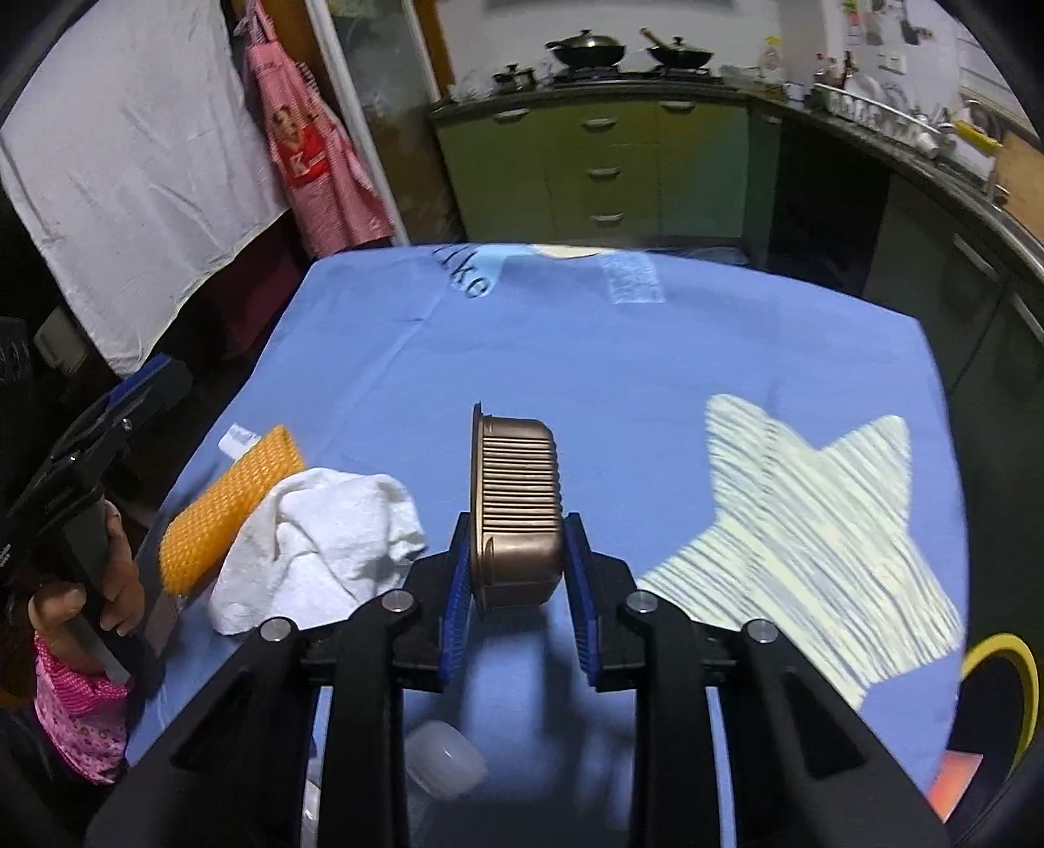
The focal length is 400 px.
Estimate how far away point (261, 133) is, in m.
0.77
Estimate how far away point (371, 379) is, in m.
0.29
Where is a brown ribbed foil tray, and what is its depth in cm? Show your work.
Location: (516, 496)
Edges: (471, 508), (560, 508)
Apparent size = 560 - 471 = 89 px
Physical size: about 2.7 cm
Depth = focal length * physical size / apparent size = 400 * 2.7 / 89 = 12.1 cm
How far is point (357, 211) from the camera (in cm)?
97.8
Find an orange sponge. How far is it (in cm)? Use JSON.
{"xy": [201, 534], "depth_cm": 19.5}
